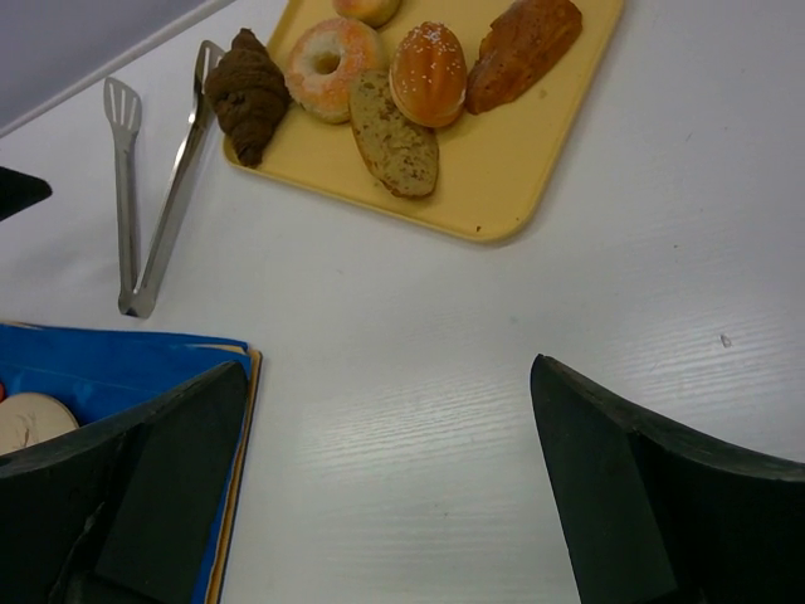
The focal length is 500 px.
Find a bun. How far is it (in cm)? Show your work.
Pixel: (429, 66)
Edges: (389, 74), (466, 74)
Size in the image = 466 - 389 = 77 px
Actual size ~ 5.3 cm
Depth = focal length * actual size / size in the image = 500 * 5.3 / 77 = 34.4 cm
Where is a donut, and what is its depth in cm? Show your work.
Pixel: (340, 47)
Edges: (303, 106), (363, 24)
Size in the image = sqrt((363 - 303)**2 + (106 - 24)**2) = 102 px
Actual size ~ 7.9 cm
Depth = focal length * actual size / size in the image = 500 * 7.9 / 102 = 38.7 cm
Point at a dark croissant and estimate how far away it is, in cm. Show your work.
Pixel: (247, 93)
Edges: (216, 115), (283, 78)
Size in the image = sqrt((283 - 216)**2 + (115 - 78)**2) = 77 px
Actual size ~ 6.5 cm
Depth = focal length * actual size / size in the image = 500 * 6.5 / 77 = 42.2 cm
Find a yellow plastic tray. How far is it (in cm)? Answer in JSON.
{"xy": [498, 154], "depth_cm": 34.3}
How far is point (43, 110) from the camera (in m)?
0.648
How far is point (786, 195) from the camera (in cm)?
26.6
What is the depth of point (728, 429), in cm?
25.1
